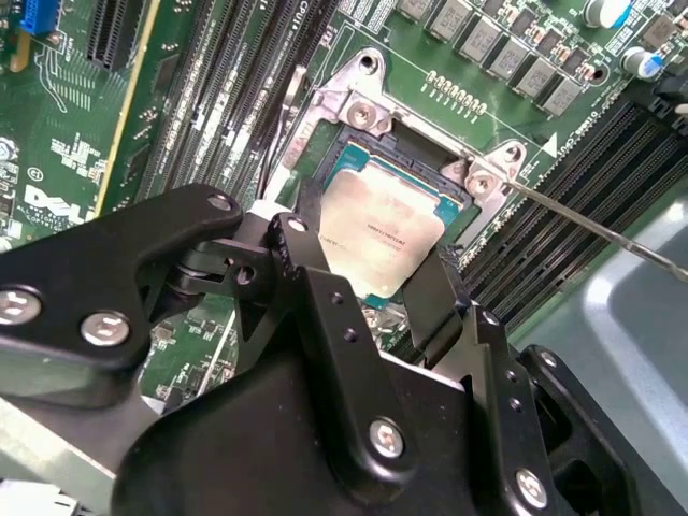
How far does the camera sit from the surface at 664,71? 12.0 cm.
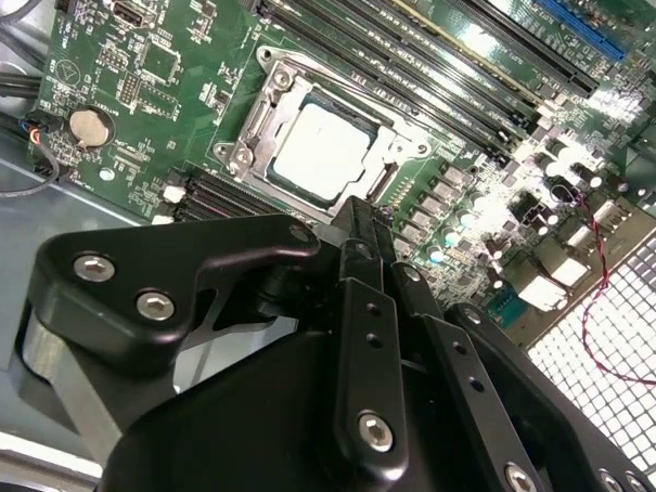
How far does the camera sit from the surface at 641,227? 22.1 cm.
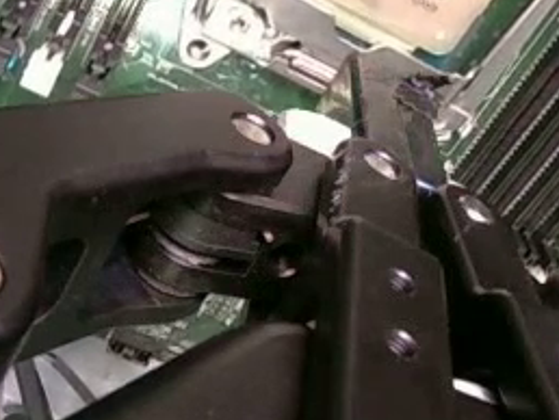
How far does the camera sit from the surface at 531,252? 22.1 cm.
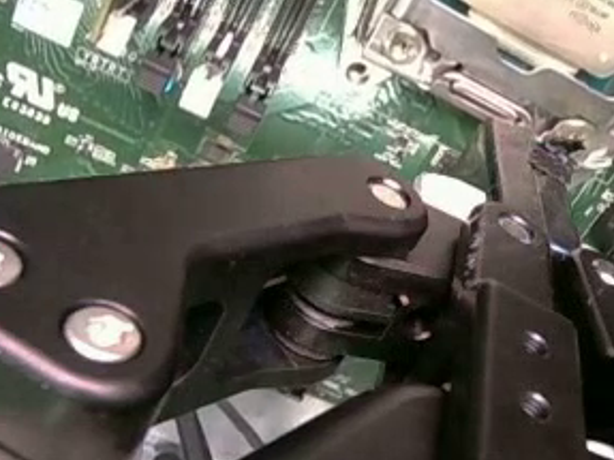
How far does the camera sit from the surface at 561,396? 8.5 cm.
